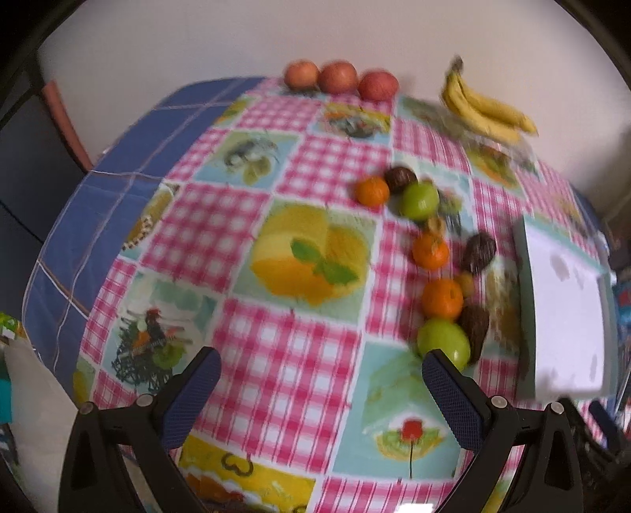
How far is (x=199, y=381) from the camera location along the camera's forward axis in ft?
0.264

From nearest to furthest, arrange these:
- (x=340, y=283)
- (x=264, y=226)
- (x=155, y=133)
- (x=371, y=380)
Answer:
(x=371, y=380)
(x=340, y=283)
(x=264, y=226)
(x=155, y=133)

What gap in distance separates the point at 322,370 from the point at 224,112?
44.9cm

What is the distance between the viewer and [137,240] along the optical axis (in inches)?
9.15

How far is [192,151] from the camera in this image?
298mm

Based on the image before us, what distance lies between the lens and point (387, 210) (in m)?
0.255

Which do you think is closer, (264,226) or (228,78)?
(264,226)

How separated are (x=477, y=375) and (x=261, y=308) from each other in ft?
0.704

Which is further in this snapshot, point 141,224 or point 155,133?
point 155,133

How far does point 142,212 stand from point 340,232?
25.8 cm

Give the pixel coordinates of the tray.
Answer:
[568,308]

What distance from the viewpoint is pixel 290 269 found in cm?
22.2

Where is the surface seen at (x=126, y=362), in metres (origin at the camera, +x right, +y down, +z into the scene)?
(-0.192, 0.085, 0.174)

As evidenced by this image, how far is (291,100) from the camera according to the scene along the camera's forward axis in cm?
35.7

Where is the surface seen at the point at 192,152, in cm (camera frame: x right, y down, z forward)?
(-19.3, -19.0, 29.6)

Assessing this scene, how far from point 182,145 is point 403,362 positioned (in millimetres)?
431

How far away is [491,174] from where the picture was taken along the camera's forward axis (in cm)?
29.2

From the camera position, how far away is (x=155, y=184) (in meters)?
0.270
